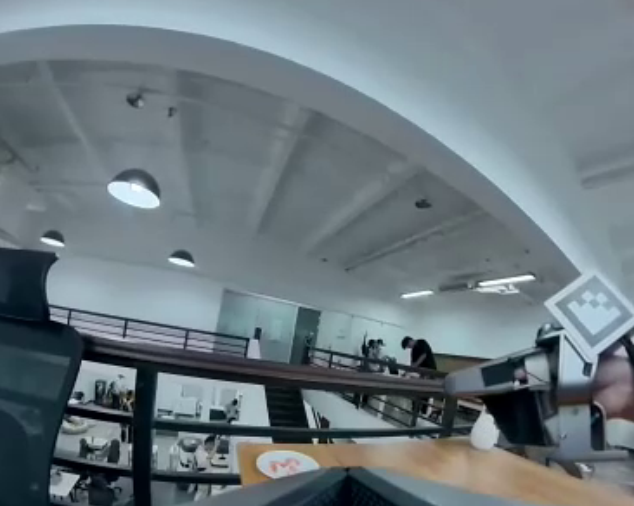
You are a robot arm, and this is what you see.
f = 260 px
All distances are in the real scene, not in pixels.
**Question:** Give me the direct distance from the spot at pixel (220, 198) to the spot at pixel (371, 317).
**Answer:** It's about 453.6 cm.

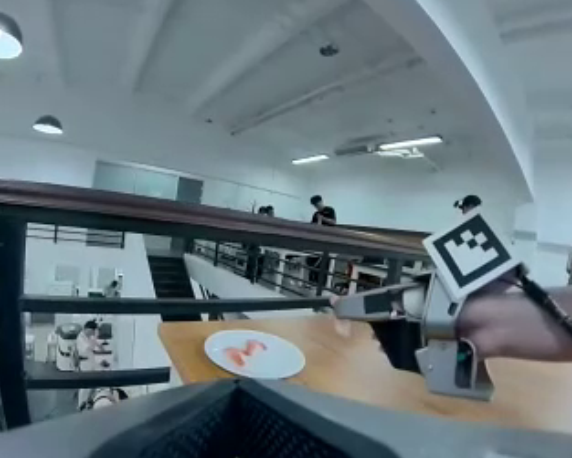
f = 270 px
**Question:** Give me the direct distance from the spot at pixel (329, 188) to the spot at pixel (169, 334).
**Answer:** It's about 670.4 cm.

